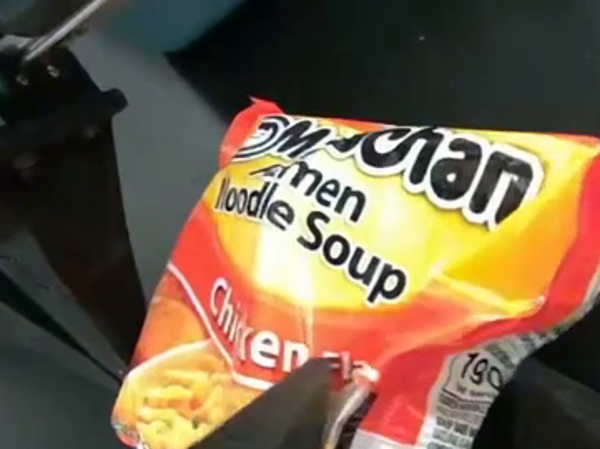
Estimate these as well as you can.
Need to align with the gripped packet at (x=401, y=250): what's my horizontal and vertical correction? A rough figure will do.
Left by 1 cm, up by 3 cm.
